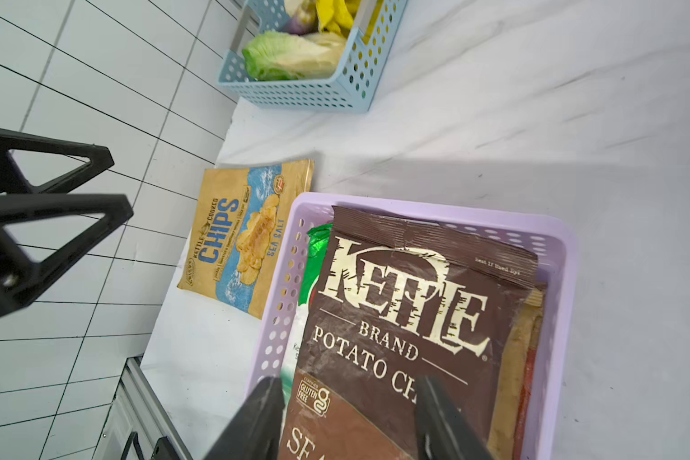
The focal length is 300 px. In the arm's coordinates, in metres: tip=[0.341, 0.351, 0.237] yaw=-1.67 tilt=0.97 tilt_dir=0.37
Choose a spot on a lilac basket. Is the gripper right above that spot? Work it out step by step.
Lilac basket: at (538, 233)
Where the gripper would land: (461, 366)
Gap right in the image: about 0.058 m
Gap up in the image: about 0.078 m
Image right, in the arm's axes = (cos(yaw), sin(yaw)) = (cos(-1.67), sin(-1.67)) = (-0.099, -0.995)
Image up, in the arm's axes = (-sin(yaw), cos(yaw)) = (0.995, -0.099)
Move = gap right * image right + gap up * image up = 0.058 * (-0.099, -0.995) + 0.078 * (0.995, -0.099) = (0.072, -0.065) m
Target = tip + move = (0.341, 0.351) + (0.072, -0.065) = (0.413, 0.286) m
Distance to move = sqrt(0.072^2 + (-0.065)^2) = 0.097 m
Lined up (within 0.02 m)? 0.097 >= 0.02, so no
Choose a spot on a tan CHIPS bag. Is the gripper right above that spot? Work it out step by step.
Tan CHIPS bag: at (246, 197)
Where the gripper would land: (461, 366)
Gap right in the image: about -0.331 m
Gap up in the image: about 0.218 m
Image right, in the arm's axes = (cos(yaw), sin(yaw)) = (cos(-1.67), sin(-1.67)) = (-0.099, -0.995)
Image up, in the arm's axes = (-sin(yaw), cos(yaw)) = (0.995, -0.099)
Move = gap right * image right + gap up * image up = -0.331 * (-0.099, -0.995) + 0.218 * (0.995, -0.099) = (0.250, 0.308) m
Target = tip + move = (0.341, 0.351) + (0.250, 0.308) = (0.591, 0.659) m
Distance to move = sqrt(0.250^2 + 0.308^2) = 0.397 m
Lined up (within 0.02 m)? 0.397 >= 0.02, so no
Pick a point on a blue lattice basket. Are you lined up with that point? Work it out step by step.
Blue lattice basket: at (345, 91)
Where the gripper would land: (461, 366)
Gap right in the image: about -0.108 m
Gap up in the image: about 0.279 m
Image right, in the arm's axes = (cos(yaw), sin(yaw)) = (cos(-1.67), sin(-1.67)) = (-0.099, -0.995)
Image up, in the arm's axes = (-sin(yaw), cos(yaw)) = (0.995, -0.099)
Move = gap right * image right + gap up * image up = -0.108 * (-0.099, -0.995) + 0.279 * (0.995, -0.099) = (0.288, 0.080) m
Target = tip + move = (0.341, 0.351) + (0.288, 0.080) = (0.629, 0.431) m
Distance to move = sqrt(0.288^2 + 0.080^2) = 0.299 m
Lined up (within 0.02 m)? 0.299 >= 0.02, so no
